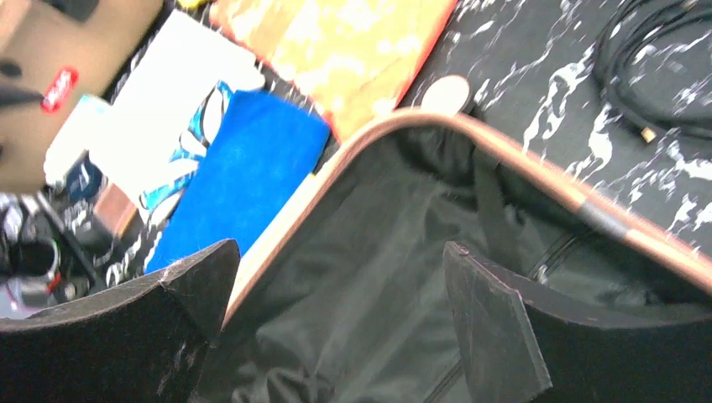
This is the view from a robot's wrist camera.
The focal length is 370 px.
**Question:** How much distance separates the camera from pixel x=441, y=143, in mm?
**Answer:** About 314 millimeters.

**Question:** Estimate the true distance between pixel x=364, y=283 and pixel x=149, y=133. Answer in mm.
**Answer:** About 391 millimeters.

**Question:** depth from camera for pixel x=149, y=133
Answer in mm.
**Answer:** About 529 millimeters.

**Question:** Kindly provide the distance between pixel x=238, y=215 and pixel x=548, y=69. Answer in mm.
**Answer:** About 388 millimeters.

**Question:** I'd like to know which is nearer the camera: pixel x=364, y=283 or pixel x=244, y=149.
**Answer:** Pixel x=364, y=283.

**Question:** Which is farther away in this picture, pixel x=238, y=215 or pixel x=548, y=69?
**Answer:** Pixel x=238, y=215.

